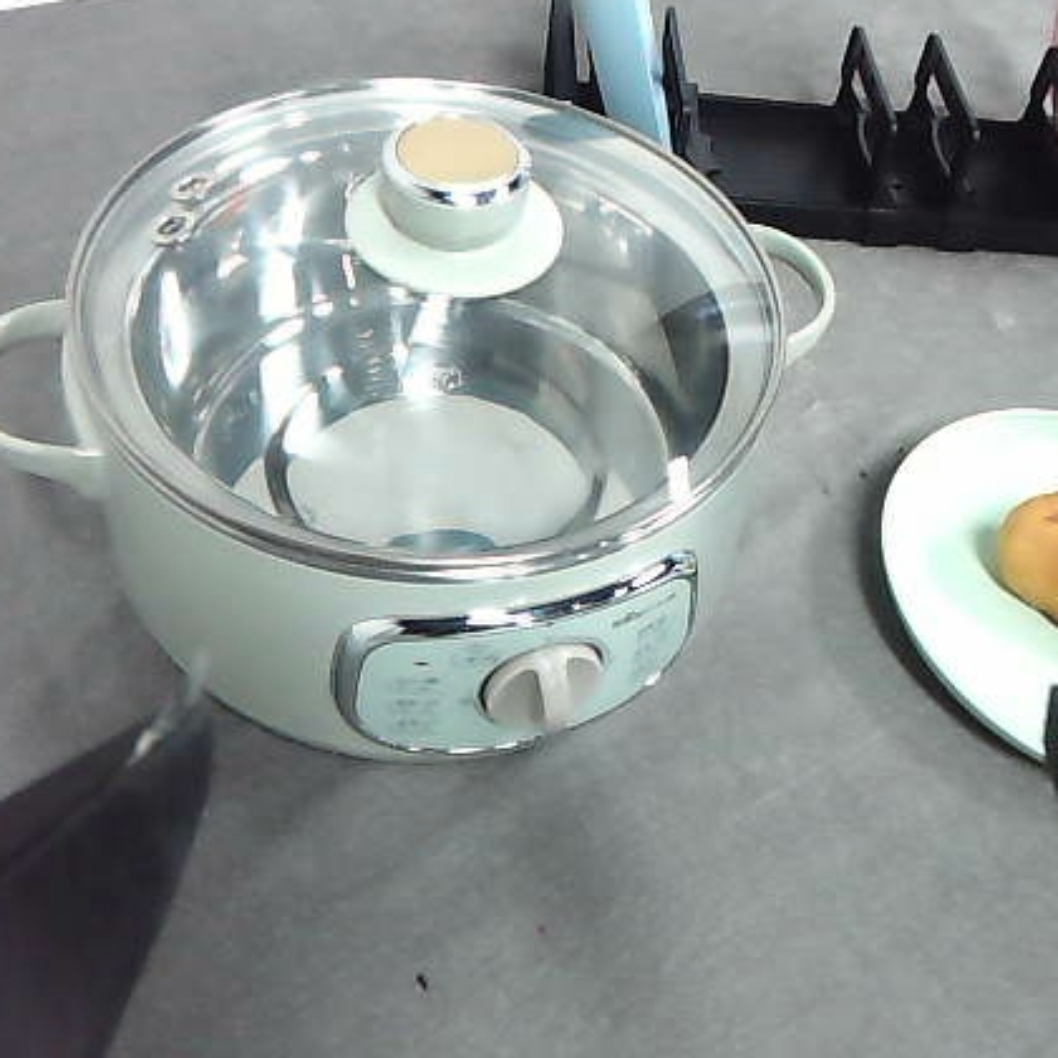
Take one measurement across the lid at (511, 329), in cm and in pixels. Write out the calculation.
Actual size ≈ 23.9 cm
Edge pixels: (74, 329), (782, 329)
Size in the image = 782 - 74 = 708 px
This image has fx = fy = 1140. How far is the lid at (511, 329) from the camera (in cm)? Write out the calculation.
Depth = focal length × actual size / size in the image = 1140 × 23.9 / 708 = 38.5 cm
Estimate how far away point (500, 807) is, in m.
0.427
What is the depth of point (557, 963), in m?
0.394
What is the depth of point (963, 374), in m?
0.625
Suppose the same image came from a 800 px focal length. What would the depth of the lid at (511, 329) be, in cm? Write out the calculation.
Depth = focal length × actual size / size in the image = 800 × 23.9 / 708 = 27.0 cm
